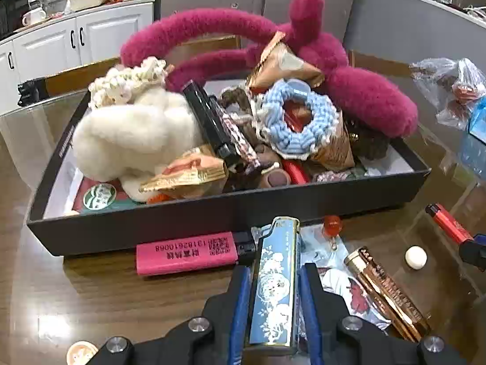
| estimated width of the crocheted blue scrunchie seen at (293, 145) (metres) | 0.054 |
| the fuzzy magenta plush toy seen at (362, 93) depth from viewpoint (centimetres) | 20.3 |
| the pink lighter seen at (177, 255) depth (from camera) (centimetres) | 16.2 |
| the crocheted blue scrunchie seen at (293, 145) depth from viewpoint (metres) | 0.185 |
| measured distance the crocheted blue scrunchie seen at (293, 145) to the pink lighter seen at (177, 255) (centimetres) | 10.6 |
